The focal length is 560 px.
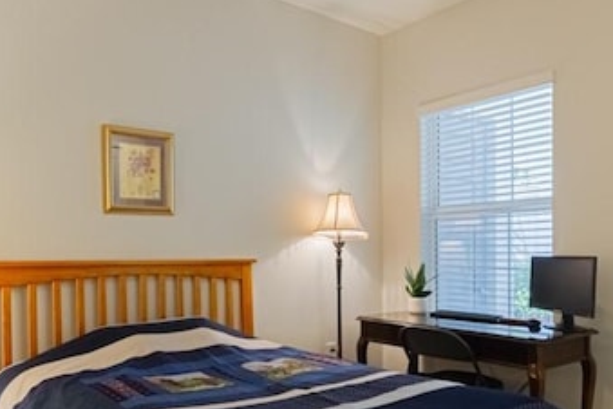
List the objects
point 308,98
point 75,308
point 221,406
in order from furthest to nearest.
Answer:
point 308,98
point 75,308
point 221,406

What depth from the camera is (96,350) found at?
222 centimetres

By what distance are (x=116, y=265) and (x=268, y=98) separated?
4.56 ft

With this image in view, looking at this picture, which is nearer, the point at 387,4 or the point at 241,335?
the point at 241,335

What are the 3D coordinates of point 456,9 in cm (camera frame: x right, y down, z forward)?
(93, -120, 374)

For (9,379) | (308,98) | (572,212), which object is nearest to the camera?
(9,379)

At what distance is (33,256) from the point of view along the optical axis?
8.02 ft

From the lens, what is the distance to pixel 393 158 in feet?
13.2

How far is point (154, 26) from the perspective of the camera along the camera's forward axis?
298 cm

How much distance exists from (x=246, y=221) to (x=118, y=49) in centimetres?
114

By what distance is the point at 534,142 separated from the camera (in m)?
3.33

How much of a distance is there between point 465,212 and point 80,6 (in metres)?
2.50

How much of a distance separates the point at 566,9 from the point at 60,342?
10.2 ft

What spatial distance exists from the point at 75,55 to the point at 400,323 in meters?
2.16

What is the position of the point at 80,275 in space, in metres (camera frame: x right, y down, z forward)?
(-1.06, 0.34, 2.54)

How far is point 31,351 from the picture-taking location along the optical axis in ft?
7.70

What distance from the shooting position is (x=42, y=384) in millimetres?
1882

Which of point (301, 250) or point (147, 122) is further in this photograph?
point (301, 250)

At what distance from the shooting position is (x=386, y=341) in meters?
3.23

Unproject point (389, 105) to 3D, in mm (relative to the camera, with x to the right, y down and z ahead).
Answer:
(571, -678, 4093)

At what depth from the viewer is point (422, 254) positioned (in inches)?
151

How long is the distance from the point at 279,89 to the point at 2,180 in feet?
5.59

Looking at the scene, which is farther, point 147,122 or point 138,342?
point 147,122
